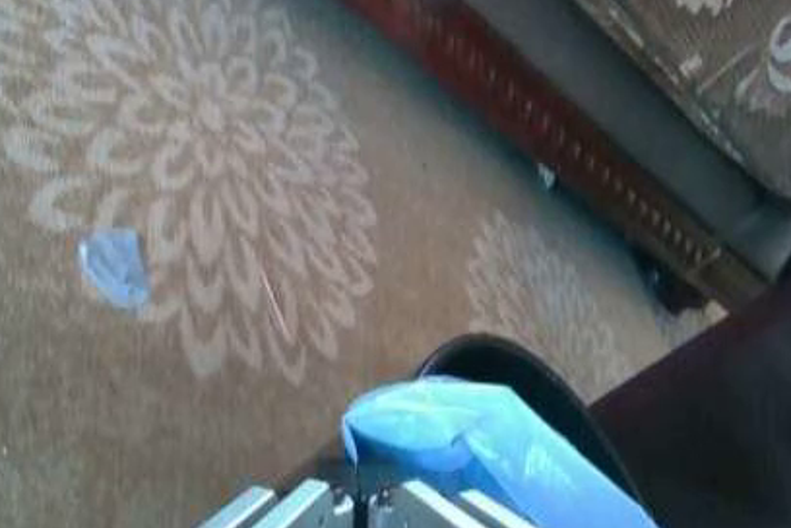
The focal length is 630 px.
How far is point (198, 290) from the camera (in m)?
0.546
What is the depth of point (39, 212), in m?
0.479
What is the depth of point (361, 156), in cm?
79.6
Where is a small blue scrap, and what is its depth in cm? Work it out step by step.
Location: (109, 255)
Endpoints: (87, 277), (142, 264)
Span in the image = sqrt((142 - 87)^2 + (277 - 264)^2) = 57 px
True span ≈ 4.4 cm
Distance from the camera = focal length * true span / span in the image = 630 * 4.4 / 57 = 48.6 cm
